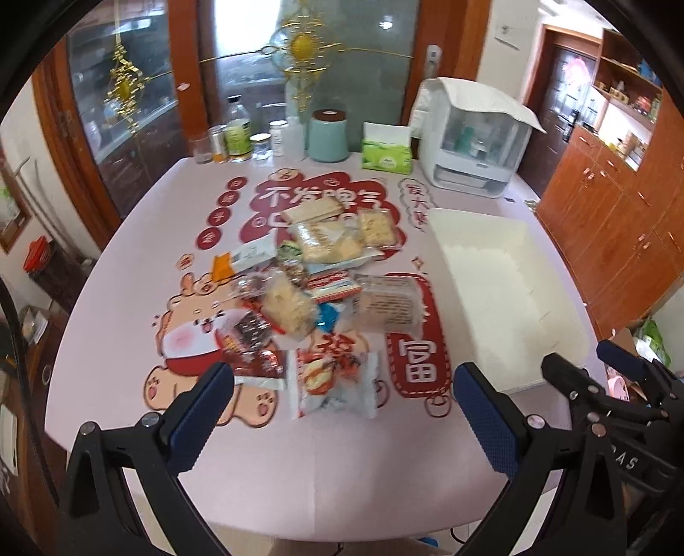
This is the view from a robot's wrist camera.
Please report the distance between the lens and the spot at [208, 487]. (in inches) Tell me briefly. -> The spot at [208, 487] lies at roughly 8.8 inches from the camera.
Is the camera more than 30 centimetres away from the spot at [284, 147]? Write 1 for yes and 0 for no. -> 1
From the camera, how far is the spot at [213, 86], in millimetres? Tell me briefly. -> The range from the camera to the spot at [213, 86] is 527 millimetres.
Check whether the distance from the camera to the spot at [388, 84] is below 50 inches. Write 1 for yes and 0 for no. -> 1
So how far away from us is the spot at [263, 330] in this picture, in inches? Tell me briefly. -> From the lens, the spot at [263, 330] is about 13.7 inches away.
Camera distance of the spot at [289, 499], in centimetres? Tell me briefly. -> Looking through the camera, the spot at [289, 499] is about 23.1 centimetres away.
